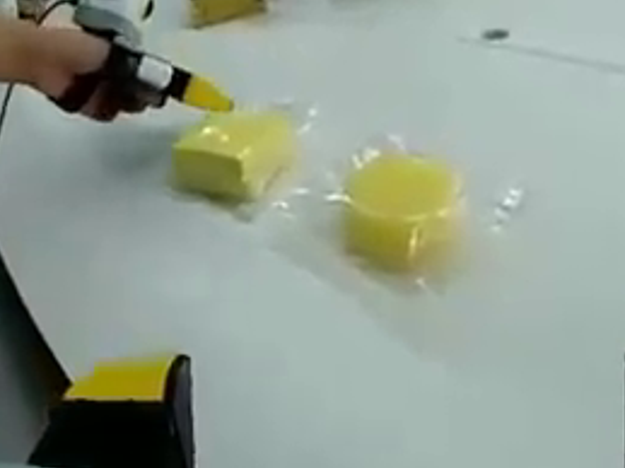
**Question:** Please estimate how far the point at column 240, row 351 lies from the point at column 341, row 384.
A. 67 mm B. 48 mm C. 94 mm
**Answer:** A.

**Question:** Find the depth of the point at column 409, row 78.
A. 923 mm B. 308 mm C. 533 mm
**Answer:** C.

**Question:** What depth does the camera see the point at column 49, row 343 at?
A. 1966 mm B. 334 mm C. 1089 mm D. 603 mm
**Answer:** B.

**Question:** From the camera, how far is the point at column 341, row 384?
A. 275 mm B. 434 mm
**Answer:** A.

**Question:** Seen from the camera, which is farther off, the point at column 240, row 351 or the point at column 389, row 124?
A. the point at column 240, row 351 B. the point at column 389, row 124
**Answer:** B.

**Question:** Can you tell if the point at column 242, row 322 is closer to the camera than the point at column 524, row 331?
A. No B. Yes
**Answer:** A.

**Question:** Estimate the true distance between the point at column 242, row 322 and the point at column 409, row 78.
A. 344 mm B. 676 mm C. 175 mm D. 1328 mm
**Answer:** A.

